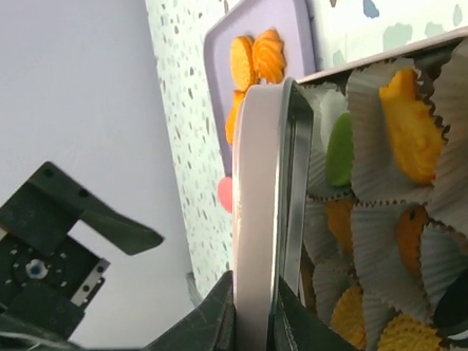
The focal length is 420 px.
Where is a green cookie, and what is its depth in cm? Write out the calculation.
Location: (339, 149)
Opposite edges: (339, 118), (339, 186)
Apparent span = 186 - 118 = 68 px
True span ~ 4.1 cm
Depth = focal length * true span / apparent span = 420 * 4.1 / 68 = 25.3 cm
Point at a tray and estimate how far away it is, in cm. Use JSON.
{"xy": [276, 3], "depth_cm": 31.4}
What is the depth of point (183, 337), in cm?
8.6
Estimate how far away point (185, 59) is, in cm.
57.9
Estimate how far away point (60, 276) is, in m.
0.347
